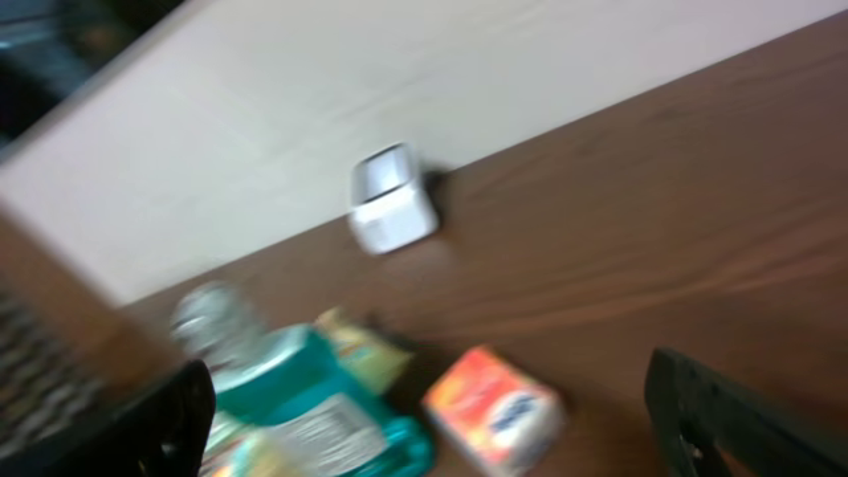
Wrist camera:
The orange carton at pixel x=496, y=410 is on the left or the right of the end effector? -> Right
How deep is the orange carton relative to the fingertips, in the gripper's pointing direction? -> 11.2 cm
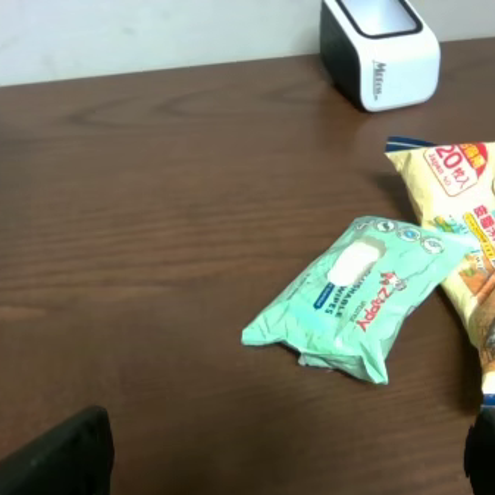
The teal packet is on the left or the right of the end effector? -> Right
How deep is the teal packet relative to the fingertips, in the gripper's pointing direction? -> 14.0 cm
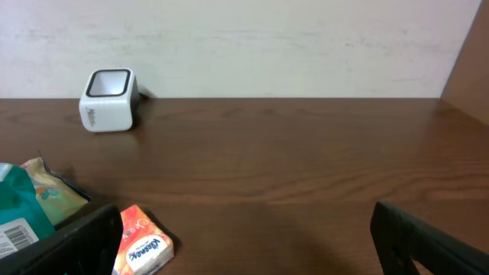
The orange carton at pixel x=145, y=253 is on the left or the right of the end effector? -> Left
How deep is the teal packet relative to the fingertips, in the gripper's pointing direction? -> 6.9 cm
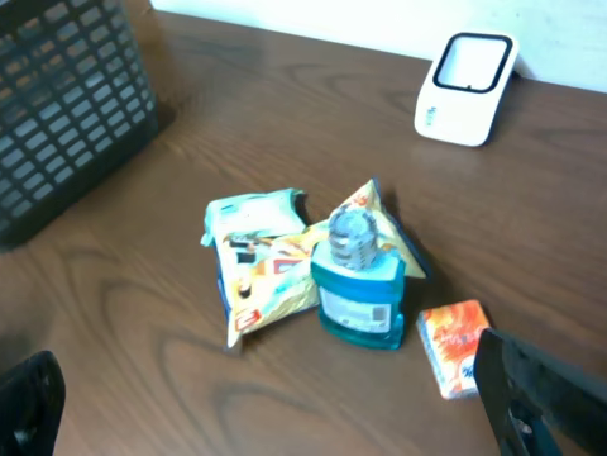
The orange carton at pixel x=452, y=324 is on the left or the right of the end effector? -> Right
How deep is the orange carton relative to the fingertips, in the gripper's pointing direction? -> 21.4 cm
